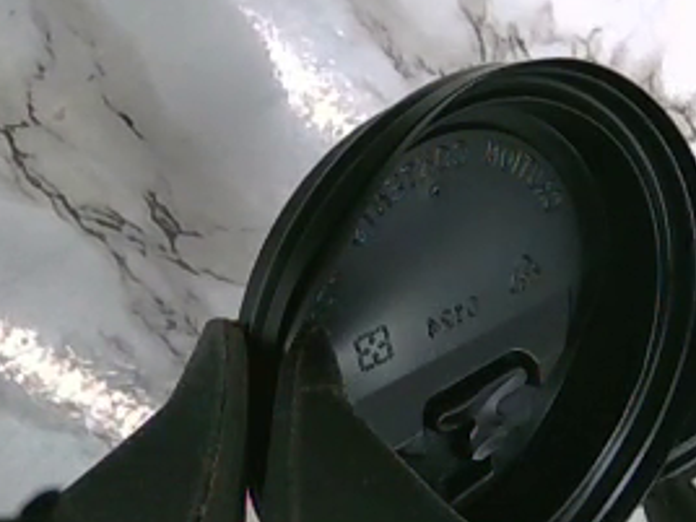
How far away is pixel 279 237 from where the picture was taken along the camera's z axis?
0.445 ft

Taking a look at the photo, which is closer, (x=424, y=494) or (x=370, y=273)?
(x=424, y=494)

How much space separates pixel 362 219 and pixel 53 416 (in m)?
0.136

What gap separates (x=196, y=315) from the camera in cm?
25.9

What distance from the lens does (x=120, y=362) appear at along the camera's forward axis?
25.5cm

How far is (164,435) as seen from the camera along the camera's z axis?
0.331ft

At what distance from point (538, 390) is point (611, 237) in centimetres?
3.0

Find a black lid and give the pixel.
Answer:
(494, 299)

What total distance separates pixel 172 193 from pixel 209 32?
0.040 metres

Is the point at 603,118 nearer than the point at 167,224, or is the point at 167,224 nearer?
the point at 603,118

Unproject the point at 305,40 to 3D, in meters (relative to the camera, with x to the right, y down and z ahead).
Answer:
(-0.011, -0.055, 0.249)

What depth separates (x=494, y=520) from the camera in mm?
186

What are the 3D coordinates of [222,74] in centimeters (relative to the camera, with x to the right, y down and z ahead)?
(-3.0, -4.5, 24.3)

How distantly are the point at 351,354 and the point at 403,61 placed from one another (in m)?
0.126

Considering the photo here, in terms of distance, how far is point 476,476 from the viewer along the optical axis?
181mm

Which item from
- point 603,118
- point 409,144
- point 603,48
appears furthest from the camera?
point 603,48

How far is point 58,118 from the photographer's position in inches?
9.07

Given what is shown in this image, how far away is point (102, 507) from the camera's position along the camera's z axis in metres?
0.082
